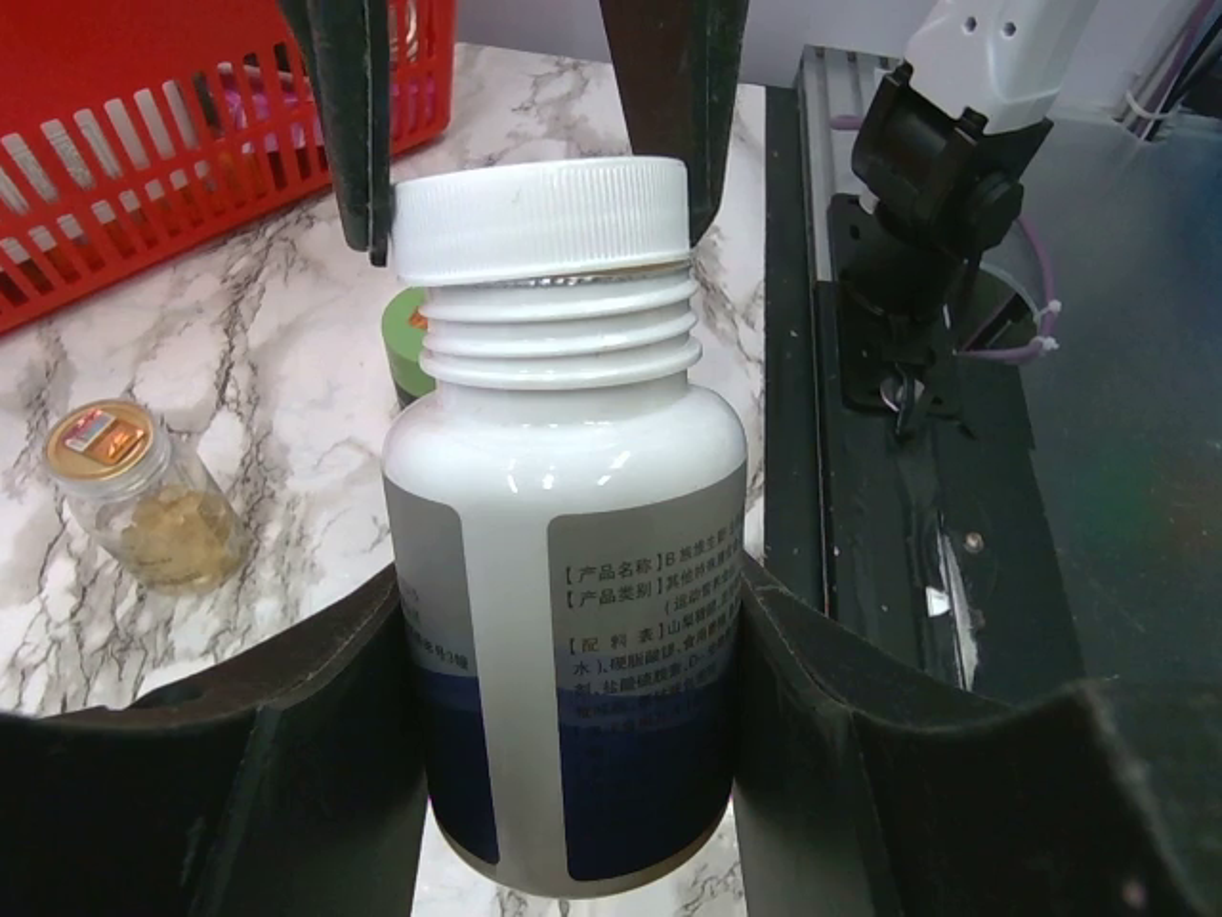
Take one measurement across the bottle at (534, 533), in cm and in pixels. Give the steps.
True span ≈ 4.5 cm
Edges: (395, 551), (744, 507)
Span in pixels = √((744 − 395)² + (551 − 507)²) = 352 px
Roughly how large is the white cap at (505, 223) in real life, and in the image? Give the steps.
True span ≈ 3.5 cm
Edges: (391, 234), (686, 206)
Span in pixels = √((686 − 391)² + (234 − 206)²) = 296 px
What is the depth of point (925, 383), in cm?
45.3
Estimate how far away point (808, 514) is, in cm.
40.7
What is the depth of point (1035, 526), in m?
0.408
